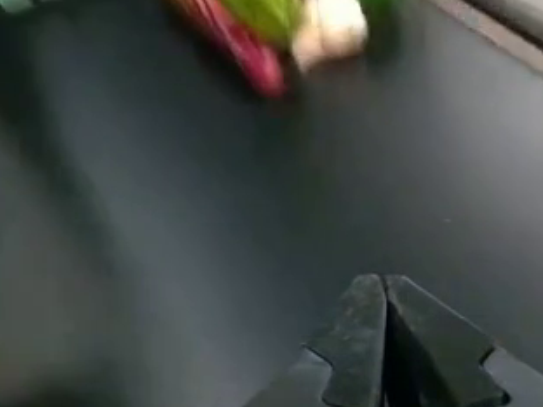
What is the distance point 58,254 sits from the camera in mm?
366

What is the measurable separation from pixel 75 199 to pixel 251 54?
15.9 centimetres

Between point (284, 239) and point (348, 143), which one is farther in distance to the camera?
point (348, 143)

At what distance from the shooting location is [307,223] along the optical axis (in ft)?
1.128

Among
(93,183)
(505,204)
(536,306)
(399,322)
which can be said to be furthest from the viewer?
(93,183)

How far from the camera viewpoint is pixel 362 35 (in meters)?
0.450

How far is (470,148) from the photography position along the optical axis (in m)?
0.358

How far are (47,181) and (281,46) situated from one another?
19.2 centimetres

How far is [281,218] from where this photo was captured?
0.351 metres

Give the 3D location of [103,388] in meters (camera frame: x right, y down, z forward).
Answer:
(-0.085, 0.095, 0.302)

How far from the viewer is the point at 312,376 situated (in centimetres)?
6.6

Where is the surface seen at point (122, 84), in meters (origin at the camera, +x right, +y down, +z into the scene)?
(-0.118, -0.096, 0.472)

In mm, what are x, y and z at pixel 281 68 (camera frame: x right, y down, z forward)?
(9, -104, 437)

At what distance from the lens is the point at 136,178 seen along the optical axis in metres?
0.397

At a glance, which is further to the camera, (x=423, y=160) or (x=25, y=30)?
(x=25, y=30)

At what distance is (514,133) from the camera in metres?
0.358

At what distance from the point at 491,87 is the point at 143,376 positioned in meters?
0.296

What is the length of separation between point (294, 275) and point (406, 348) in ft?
0.792

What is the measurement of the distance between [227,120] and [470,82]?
18.0cm

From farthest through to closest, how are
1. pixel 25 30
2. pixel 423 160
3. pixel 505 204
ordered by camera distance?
pixel 25 30 → pixel 423 160 → pixel 505 204

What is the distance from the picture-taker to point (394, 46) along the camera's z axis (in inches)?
17.39

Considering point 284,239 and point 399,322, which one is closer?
point 399,322

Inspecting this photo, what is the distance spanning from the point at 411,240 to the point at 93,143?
9.66 inches
